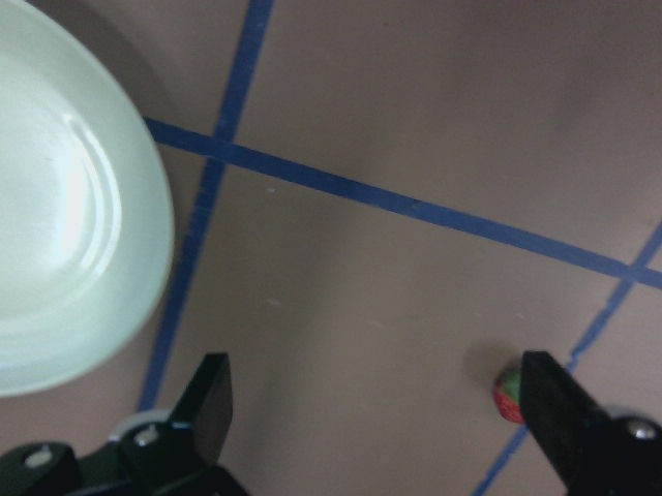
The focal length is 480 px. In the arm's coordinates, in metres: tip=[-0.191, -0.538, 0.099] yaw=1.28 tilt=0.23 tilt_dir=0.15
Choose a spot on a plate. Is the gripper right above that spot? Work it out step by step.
Plate: at (86, 204)
Where the gripper would land: (345, 243)
Error right in the picture ≈ -0.121 m
Error up in the picture ≈ 0.031 m
Picture right, in the arm's axes = (cos(yaw), sin(yaw)) = (cos(1.28), sin(1.28)) = (0.287, 0.958)
Picture up, in the arm's axes = (-sin(yaw), cos(yaw)) = (-0.958, 0.287)
Move = error right * picture right + error up * picture up = -0.121 * (0.287, 0.958) + 0.031 * (-0.958, 0.287) = (-0.064, -0.107) m
Target = tip + move = (-0.191, -0.538) + (-0.064, -0.107) = (-0.255, -0.645) m
Distance to move = sqrt((-0.064)^2 + (-0.107)^2) = 0.125 m
Lined up (within 0.02 m)? 0.125 >= 0.02, so no
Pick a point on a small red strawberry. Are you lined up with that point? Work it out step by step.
Small red strawberry: at (507, 384)
Where the gripper would land: (345, 243)
Error right in the picture ≈ 0.093 m
Error up in the picture ≈ -0.091 m
Picture right, in the arm's axes = (cos(yaw), sin(yaw)) = (cos(1.28), sin(1.28)) = (0.287, 0.958)
Picture up, in the arm's axes = (-sin(yaw), cos(yaw)) = (-0.958, 0.287)
Move = error right * picture right + error up * picture up = 0.093 * (0.287, 0.958) + (-0.091) * (-0.958, 0.287) = (0.114, 0.063) m
Target = tip + move = (-0.191, -0.538) + (0.114, 0.063) = (-0.077, -0.475) m
Distance to move = sqrt(0.114^2 + 0.063^2) = 0.130 m
Lined up (within 0.02 m)? 0.130 >= 0.02, so no
